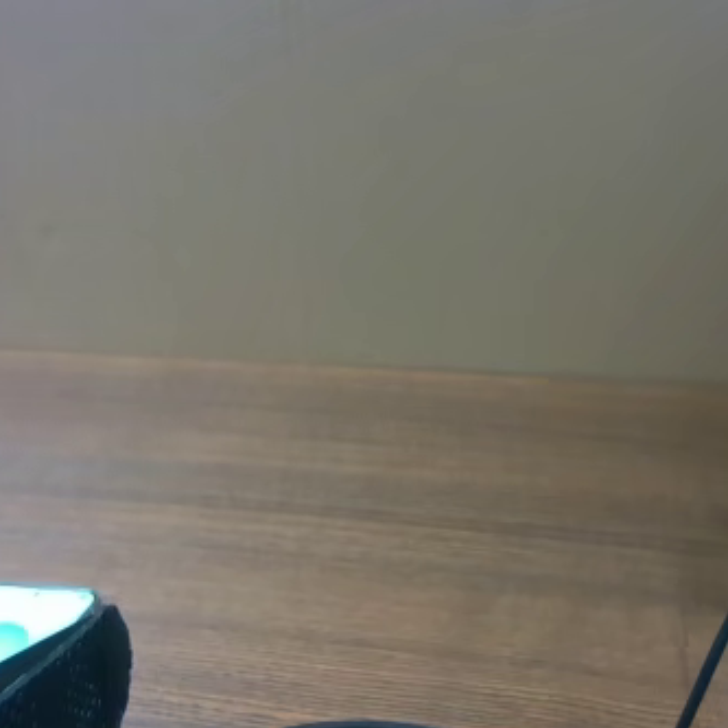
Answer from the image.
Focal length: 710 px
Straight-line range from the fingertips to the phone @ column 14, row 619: 348 millimetres.
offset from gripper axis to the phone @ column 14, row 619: Left by 227 millimetres, down by 175 millimetres.
